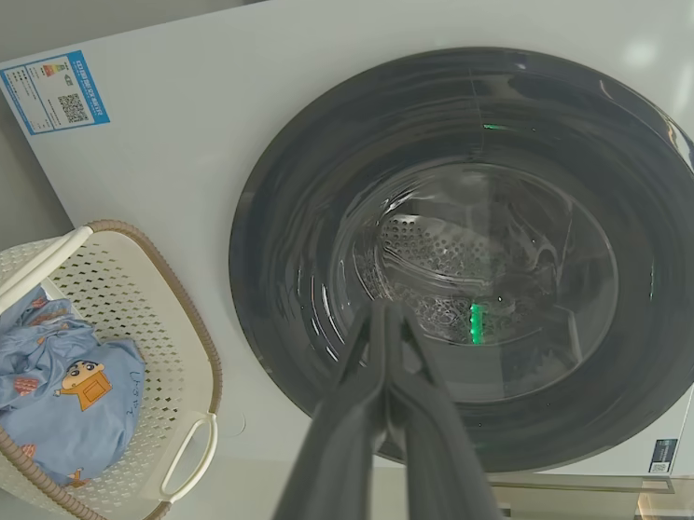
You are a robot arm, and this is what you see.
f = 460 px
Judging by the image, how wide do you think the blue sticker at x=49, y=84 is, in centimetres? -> 6.7 cm
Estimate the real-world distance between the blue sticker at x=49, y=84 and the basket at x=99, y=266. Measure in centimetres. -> 18.7 cm
